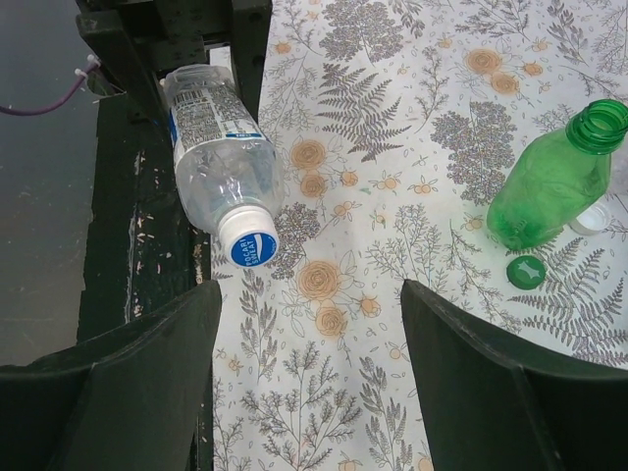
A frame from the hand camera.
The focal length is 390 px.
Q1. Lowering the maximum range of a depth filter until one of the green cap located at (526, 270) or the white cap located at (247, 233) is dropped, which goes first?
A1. the green cap

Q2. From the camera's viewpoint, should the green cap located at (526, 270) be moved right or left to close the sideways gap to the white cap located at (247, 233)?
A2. left

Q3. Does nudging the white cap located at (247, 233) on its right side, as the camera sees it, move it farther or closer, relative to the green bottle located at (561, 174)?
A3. farther

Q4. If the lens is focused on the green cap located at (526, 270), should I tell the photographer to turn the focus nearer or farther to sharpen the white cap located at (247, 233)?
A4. nearer

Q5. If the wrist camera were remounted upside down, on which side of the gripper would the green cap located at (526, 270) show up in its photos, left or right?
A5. left

